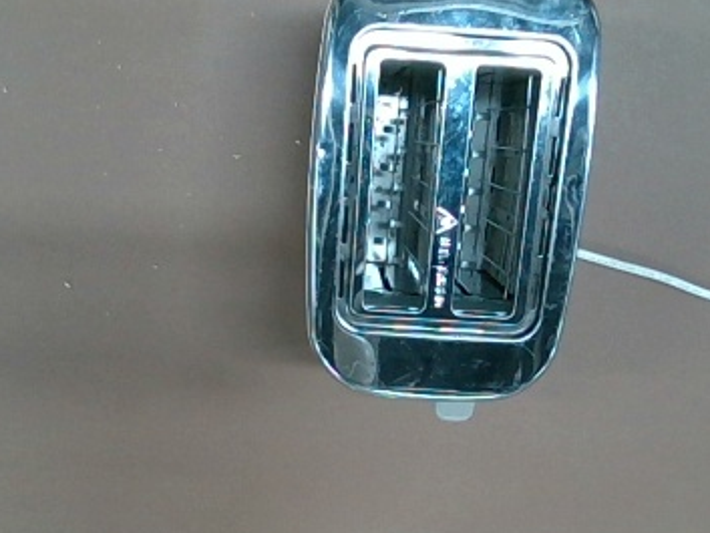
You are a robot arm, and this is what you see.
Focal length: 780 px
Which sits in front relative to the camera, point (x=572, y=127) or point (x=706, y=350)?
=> Point (x=572, y=127) is closer to the camera.
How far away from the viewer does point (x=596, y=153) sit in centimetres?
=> Looks like 62 cm.
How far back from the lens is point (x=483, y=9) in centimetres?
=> The camera is 42 cm from point (x=483, y=9).
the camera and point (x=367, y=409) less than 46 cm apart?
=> no
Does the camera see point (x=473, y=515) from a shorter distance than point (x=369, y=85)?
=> no
